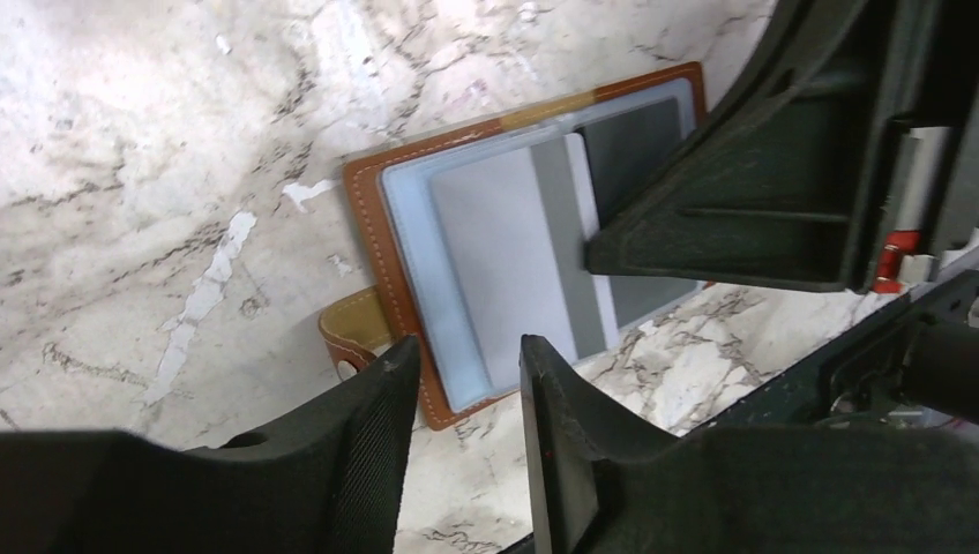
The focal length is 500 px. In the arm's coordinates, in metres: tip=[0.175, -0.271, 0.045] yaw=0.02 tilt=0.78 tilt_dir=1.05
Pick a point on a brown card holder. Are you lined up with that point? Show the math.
Brown card holder: at (372, 317)
Going straight down, the gripper lands at: (434, 320)
Error right in the picture ≈ -0.020 m
Error up in the picture ≈ 0.001 m
Picture right, in the arm's axes = (cos(yaw), sin(yaw)) = (cos(0.02), sin(0.02)) = (1.000, 0.020)
Picture up, in the arm's axes = (-sin(yaw), cos(yaw)) = (-0.020, 1.000)
Move = error right * picture right + error up * picture up = -0.020 * (1.000, 0.020) + 0.001 * (-0.020, 1.000) = (-0.020, 0.001) m
Goal = tip + move = (0.175, -0.271) + (-0.020, 0.001) = (0.155, -0.270) m
Length of the move = sqrt((-0.020)^2 + 0.001^2) = 0.02002 m
Lined up (within 0.02 m)? 0.02002 >= 0.02, so no
